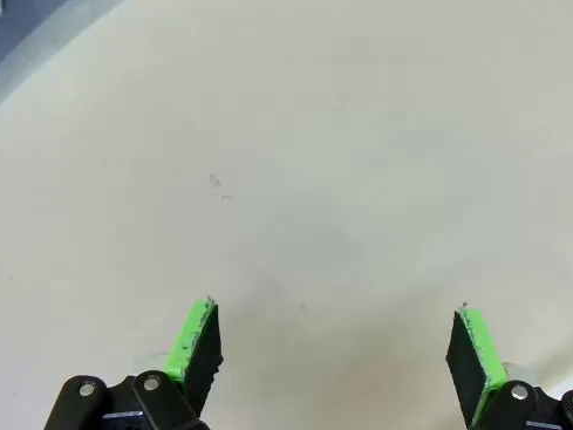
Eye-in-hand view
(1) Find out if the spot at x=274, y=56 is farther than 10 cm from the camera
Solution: yes
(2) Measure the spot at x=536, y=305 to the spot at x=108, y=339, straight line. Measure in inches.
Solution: 10.7 in
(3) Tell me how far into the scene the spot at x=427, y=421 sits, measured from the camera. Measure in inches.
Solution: 8.6 in
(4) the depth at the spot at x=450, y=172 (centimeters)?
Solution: 23.0 cm
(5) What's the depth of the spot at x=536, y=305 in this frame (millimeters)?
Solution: 213 mm
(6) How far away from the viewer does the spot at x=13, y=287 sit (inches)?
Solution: 11.2 in
